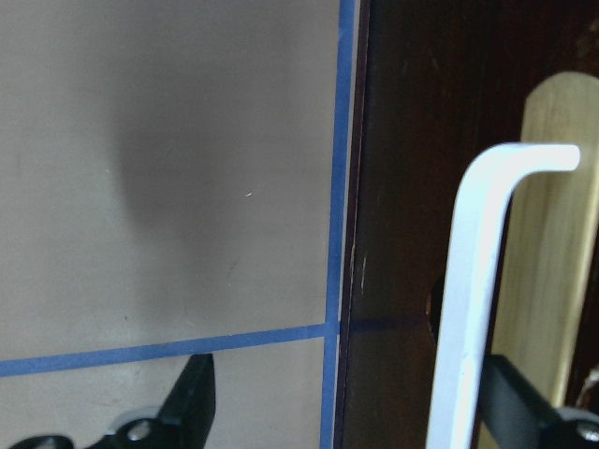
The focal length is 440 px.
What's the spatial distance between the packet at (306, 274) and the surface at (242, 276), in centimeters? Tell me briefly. I don't see any packet in this image.
